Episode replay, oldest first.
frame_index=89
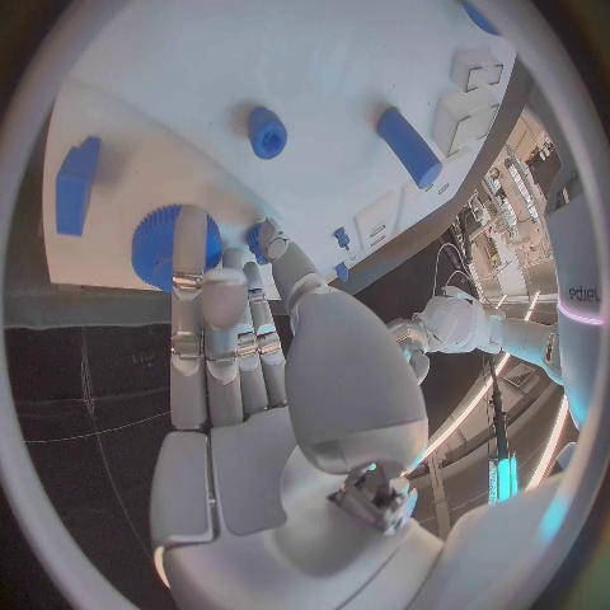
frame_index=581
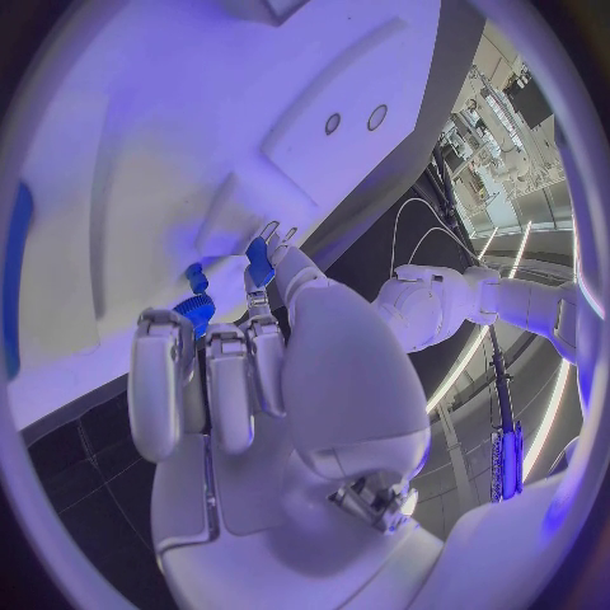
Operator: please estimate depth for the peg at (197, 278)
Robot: ~11.7 cm.
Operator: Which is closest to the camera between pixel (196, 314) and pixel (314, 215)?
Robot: Pixel (196, 314).
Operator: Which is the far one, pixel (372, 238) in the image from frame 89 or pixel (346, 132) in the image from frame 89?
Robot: Pixel (372, 238) in the image from frame 89.
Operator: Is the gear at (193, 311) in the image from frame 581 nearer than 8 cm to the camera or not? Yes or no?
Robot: No.
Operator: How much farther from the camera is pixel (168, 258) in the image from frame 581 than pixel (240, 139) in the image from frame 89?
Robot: 2.6 cm.
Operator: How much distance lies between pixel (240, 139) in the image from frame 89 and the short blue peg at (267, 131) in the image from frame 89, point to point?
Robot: ~2.4 cm.
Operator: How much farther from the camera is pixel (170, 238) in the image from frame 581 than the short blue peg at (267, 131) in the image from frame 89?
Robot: 3.0 cm.
